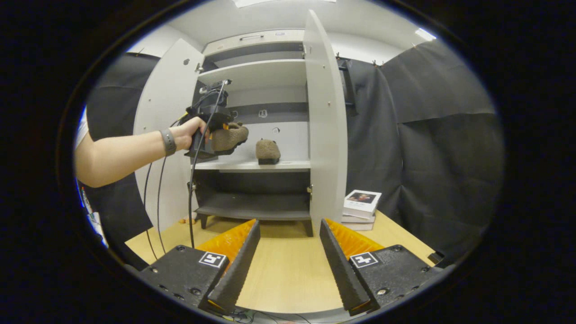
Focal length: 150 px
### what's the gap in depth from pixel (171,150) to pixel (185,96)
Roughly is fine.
The depth gap between pixel (171,150) and the farther pixel (185,96) is 169 mm.

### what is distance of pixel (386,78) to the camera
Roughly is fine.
The distance from the camera to pixel (386,78) comes out to 774 mm.

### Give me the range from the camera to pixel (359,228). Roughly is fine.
The camera sees pixel (359,228) at a depth of 489 mm.

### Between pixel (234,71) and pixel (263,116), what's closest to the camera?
For pixel (234,71) versus pixel (263,116), closer to the camera is pixel (234,71).

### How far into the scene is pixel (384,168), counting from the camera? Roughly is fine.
The distance from the camera to pixel (384,168) is 932 mm.

